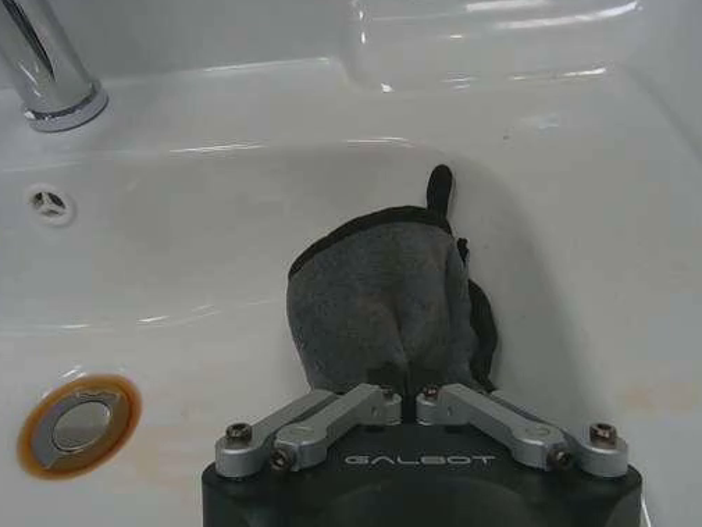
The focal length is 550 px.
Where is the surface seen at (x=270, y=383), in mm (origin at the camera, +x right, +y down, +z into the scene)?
(-47, 70, 322)

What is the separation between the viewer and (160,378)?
1.151ft

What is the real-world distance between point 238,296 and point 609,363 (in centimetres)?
23.4

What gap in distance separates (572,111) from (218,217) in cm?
21.0

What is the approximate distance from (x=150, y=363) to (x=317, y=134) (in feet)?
0.603

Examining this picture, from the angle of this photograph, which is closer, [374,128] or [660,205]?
[660,205]

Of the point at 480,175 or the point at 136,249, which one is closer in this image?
the point at 480,175

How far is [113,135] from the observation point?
1.089 feet

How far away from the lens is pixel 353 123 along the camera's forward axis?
31.3cm

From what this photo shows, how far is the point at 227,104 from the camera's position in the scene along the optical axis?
13.38 inches

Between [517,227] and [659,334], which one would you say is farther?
[517,227]

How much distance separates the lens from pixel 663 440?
0.525ft

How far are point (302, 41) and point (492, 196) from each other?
0.179m

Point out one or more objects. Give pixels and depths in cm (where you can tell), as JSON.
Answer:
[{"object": "dark grey towel", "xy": [384, 302]}, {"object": "brass drain", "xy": [81, 422], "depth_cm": 34.5}]

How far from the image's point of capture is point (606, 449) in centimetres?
11.6

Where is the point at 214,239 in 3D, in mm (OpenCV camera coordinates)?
(-83, -15, 337)

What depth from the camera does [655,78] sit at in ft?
0.945

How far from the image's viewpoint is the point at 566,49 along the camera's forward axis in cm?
31.7
